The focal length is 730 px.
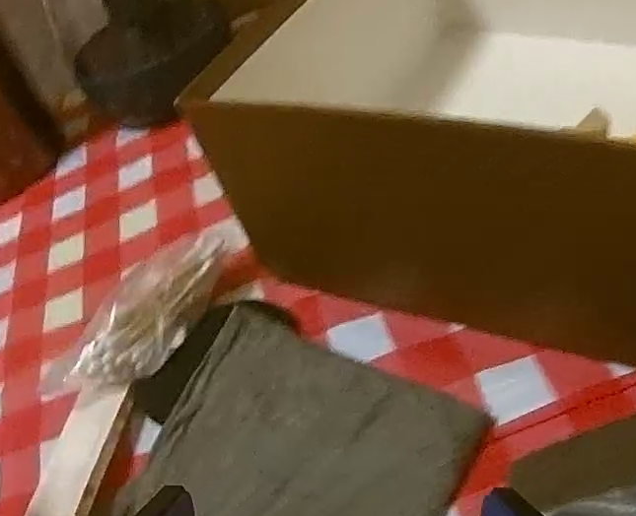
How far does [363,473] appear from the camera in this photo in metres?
0.277

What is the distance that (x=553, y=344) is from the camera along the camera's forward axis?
11.63 inches

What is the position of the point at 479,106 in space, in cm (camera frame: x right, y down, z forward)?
(9.7, -9.2, 43.2)

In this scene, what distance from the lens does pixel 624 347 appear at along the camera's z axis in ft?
0.889

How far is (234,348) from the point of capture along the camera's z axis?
330 mm

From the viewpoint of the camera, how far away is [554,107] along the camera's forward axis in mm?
410

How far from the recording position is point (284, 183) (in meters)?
0.308

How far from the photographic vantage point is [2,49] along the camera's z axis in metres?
0.497

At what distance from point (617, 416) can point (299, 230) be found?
0.159m

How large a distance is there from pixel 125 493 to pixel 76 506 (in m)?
0.025

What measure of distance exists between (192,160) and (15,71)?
16.5 centimetres

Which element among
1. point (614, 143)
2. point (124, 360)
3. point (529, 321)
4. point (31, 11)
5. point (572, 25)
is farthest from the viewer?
point (31, 11)

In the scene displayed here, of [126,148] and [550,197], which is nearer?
[550,197]

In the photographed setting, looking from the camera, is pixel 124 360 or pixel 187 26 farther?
pixel 187 26

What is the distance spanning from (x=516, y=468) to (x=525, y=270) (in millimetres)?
74

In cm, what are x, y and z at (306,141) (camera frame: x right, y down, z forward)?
(-0.5, -4.5, 27.9)

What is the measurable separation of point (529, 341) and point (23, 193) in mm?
403

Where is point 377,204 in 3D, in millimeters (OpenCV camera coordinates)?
(23, -21, 286)

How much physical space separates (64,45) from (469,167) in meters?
0.375

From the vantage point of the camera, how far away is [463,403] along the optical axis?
0.284 meters

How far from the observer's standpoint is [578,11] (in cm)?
42.9

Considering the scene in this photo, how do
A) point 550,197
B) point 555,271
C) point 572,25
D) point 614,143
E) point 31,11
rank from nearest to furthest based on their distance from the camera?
point 614,143
point 550,197
point 555,271
point 572,25
point 31,11
